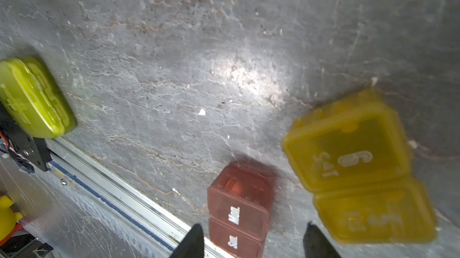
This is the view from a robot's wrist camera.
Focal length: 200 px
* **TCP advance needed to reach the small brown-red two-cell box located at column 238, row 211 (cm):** 2.3
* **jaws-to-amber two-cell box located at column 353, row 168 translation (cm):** right 3.6, up 3.8, back 0.1
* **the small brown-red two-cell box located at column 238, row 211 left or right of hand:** left
